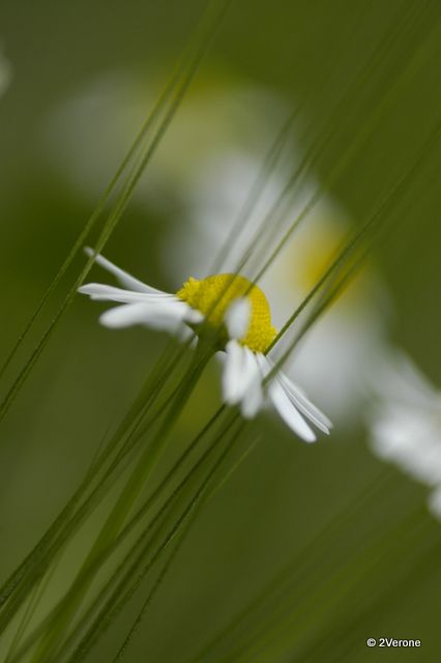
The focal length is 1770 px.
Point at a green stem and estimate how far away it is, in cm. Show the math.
Location: (116, 516)
Endpoints: (38, 662), (209, 348)
Span in pixels = √((209 − 38)² + (662 − 348)²) = 358 px
Actual span ≈ 2.3 cm
Depth = focal length × actual span ÷ span in pixels = 1770 × 2.3 ÷ 358 = 11.4 cm
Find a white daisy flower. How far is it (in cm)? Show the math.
Location: (230, 329)
Endpoints: (89, 249), (329, 421)
Span in pixels = √((329 − 89)² + (421 − 249)²) = 295 px
Actual span ≈ 2.2 cm
Depth = focal length × actual span ÷ span in pixels = 1770 × 2.2 ÷ 295 = 13.2 cm
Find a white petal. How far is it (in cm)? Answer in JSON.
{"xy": [121, 294], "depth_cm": 13.4}
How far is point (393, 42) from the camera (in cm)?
11.4
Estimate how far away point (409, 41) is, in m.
0.115
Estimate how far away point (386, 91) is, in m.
0.113
